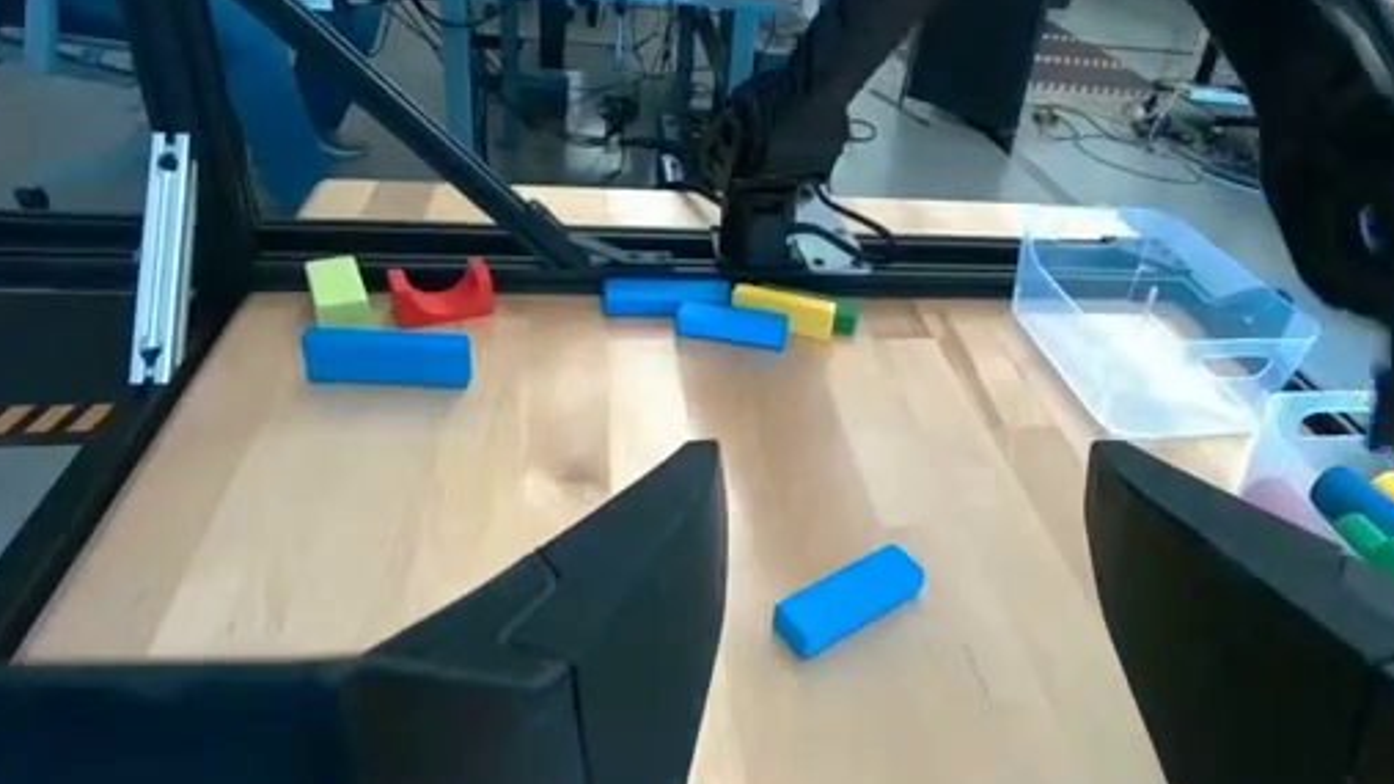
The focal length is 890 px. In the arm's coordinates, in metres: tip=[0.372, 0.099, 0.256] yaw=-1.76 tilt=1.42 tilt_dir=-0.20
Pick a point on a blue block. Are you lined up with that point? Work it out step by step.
Blue block: at (828, 609)
Where the gripper would land if it went straight down: below the picture
Gap right in the picture ≈ 0.017 m
Gap up in the picture ≈ 0.213 m
Picture right, in the arm's axes = (cos(yaw), sin(yaw)) = (cos(-1.76), sin(-1.76)) = (-0.188, -0.982)
Picture up, in the arm's axes = (-sin(yaw), cos(yaw)) = (0.982, -0.188)
Move = gap right × picture right + gap up × picture up = 0.017 × (-0.188, -0.982) + 0.213 × (0.982, -0.188) = (0.206, -0.057) m
New position = tip + move = (0.372, 0.099) + (0.206, -0.057) = (0.578, 0.042) m
Distance to move = √(0.206² + (-0.057)²) = 0.214 m
Lined up (within 0.02 m)? 0.214 ≥ 0.02, so no
